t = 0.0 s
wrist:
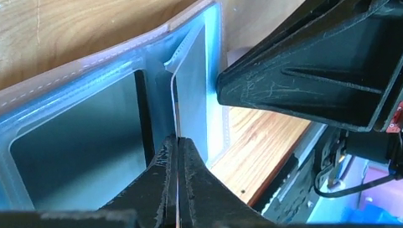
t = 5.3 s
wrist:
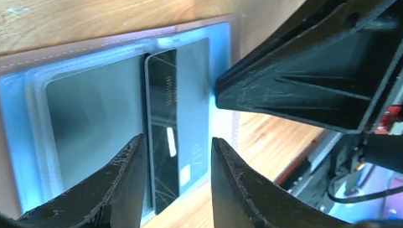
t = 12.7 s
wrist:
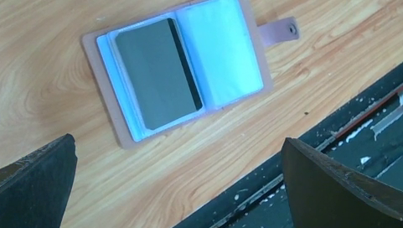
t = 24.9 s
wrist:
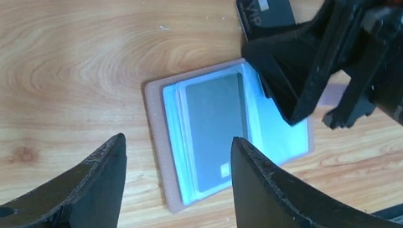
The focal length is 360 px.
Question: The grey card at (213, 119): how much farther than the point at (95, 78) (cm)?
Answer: around 4.4 centimetres

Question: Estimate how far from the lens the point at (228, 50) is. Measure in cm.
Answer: around 28.9 centimetres

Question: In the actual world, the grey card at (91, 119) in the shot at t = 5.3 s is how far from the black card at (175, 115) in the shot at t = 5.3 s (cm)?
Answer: around 4.8 centimetres

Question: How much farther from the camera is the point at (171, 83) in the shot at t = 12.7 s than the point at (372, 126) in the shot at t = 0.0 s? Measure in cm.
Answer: 12.8 centimetres

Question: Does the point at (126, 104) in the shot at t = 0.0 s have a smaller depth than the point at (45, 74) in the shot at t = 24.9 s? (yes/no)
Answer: yes

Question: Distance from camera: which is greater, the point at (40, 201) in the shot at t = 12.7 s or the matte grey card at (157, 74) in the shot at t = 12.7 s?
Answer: the matte grey card at (157, 74) in the shot at t = 12.7 s

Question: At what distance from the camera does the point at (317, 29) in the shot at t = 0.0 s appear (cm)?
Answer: around 17.0 centimetres

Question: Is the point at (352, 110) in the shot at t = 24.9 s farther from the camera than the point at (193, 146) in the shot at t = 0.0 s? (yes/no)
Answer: yes

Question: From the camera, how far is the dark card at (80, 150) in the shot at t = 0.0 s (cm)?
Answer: around 12.1 centimetres

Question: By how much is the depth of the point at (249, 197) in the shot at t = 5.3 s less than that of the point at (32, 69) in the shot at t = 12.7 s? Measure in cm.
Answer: 19.6 centimetres

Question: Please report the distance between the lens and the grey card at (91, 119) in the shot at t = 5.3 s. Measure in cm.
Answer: around 15.3 centimetres

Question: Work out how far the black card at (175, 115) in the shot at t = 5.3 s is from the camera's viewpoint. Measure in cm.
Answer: around 18.7 centimetres

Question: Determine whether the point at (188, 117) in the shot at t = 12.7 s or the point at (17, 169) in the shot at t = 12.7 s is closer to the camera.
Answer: the point at (17, 169) in the shot at t = 12.7 s

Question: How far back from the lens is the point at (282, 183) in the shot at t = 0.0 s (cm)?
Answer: around 37.0 centimetres

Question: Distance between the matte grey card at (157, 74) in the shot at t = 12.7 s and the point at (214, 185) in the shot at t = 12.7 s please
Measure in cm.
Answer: around 12.5 centimetres

